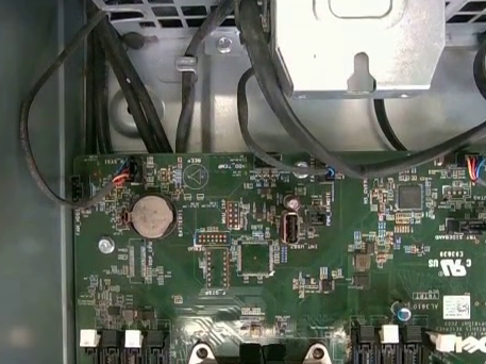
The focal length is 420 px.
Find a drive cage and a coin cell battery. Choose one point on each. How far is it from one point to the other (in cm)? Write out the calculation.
Drive cage: at (358, 14), depth ≈ 11.9 cm
Coin cell battery: at (153, 215), depth ≈ 19.8 cm
Difference across the image ≈ 9.5 cm
Depth difference = 19.8 - 11.9 = 7.9 cm
Straight-line distance = sqrt(difference across the image^2 + depth difference^2) = sqrt(9.5^2 + 7.9^2) = 12.4 cm
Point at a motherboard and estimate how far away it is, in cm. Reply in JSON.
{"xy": [252, 259], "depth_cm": 20.3}
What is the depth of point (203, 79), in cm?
21.8
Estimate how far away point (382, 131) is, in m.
0.21
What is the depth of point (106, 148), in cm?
21.8
